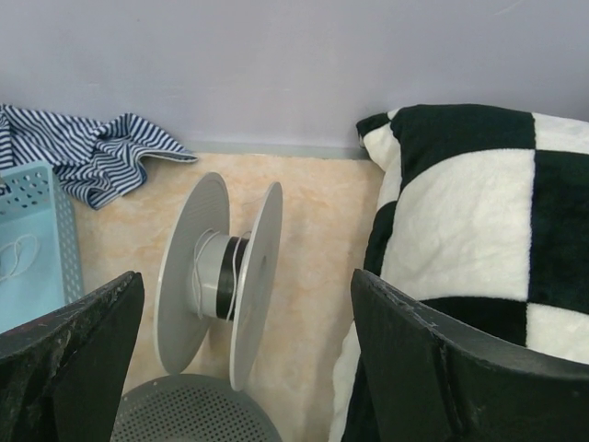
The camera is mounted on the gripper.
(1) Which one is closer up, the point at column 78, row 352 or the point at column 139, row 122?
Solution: point at column 78, row 352
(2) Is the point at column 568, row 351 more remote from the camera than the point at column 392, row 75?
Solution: No
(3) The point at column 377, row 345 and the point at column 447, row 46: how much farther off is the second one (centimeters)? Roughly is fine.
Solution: 37
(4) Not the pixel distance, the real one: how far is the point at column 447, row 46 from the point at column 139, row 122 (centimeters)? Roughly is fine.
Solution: 44
